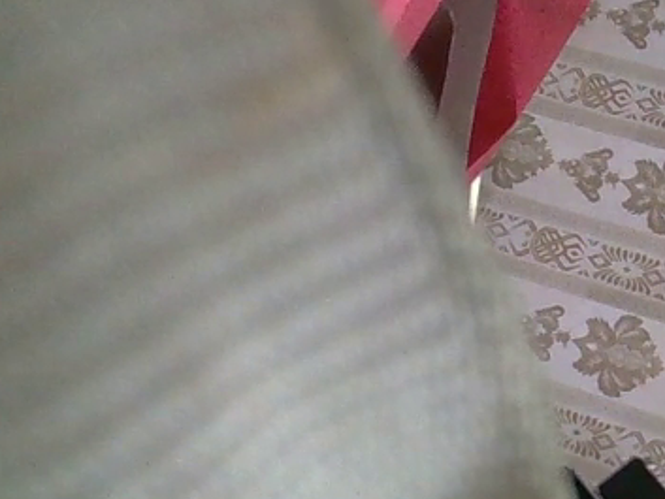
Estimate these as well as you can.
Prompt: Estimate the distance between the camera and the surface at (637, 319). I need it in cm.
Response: ~57.8cm

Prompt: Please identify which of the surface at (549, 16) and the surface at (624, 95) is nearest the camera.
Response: the surface at (549, 16)

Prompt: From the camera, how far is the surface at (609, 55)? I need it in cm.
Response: ~61.6cm

